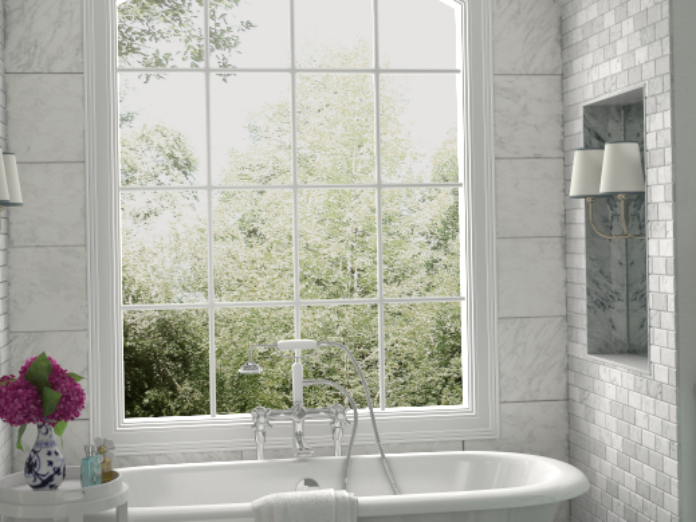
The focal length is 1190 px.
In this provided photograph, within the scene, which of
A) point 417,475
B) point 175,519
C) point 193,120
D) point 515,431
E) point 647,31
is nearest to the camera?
point 175,519

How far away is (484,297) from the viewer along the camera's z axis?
5.42 metres

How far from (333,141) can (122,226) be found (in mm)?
1966

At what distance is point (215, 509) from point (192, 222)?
6271 mm

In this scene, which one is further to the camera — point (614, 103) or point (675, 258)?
point (614, 103)

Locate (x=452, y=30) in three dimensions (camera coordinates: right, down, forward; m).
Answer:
(0.94, -2.06, 10.57)

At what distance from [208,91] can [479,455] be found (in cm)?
198

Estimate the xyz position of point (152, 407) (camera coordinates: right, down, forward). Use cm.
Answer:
(-168, 125, 1027)

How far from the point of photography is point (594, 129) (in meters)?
5.19

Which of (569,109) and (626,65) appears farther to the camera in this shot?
(569,109)

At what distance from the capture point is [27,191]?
16.8ft

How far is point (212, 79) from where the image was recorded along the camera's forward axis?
33.7ft

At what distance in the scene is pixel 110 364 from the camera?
519cm

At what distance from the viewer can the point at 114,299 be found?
518cm

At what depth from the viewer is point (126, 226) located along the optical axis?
10.2 m

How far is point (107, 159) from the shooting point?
517 centimetres

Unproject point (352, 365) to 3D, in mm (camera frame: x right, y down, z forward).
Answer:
(36, 921, 10507)

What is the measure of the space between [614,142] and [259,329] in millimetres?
6148

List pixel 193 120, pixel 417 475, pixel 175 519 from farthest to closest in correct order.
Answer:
pixel 193 120, pixel 417 475, pixel 175 519

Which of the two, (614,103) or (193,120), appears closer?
(614,103)

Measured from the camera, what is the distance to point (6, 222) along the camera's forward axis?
16.6 ft

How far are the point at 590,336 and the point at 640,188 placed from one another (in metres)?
0.87

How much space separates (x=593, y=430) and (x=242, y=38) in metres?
6.13
